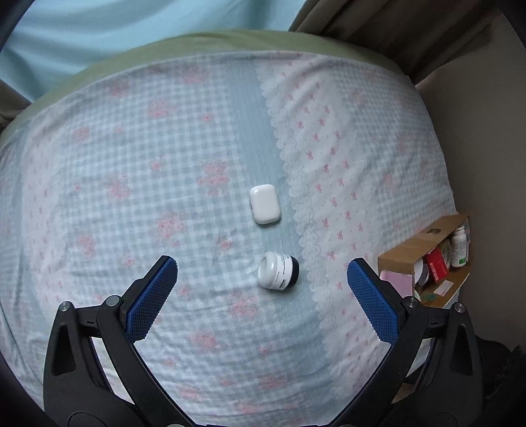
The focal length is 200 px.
### Set the gripper width for the small jar @ [278, 270]: how wide is it?
a: 5.8 centimetres b: 18.7 centimetres c: 33.6 centimetres d: 10.4 centimetres
a

### What width must the gripper clear to close on the small white case @ [265, 209]?
a: 4.3 centimetres b: 2.8 centimetres
a

### whats closer to the camera the small white case @ [265, 209] or the small jar @ [278, 270]
a: the small jar b: the small white case
a

### How far into the scene is the cardboard box @ [398, 260], counting from the camera?
a: 21.3 centimetres b: 58.4 centimetres c: 29.8 centimetres d: 41.7 centimetres
c

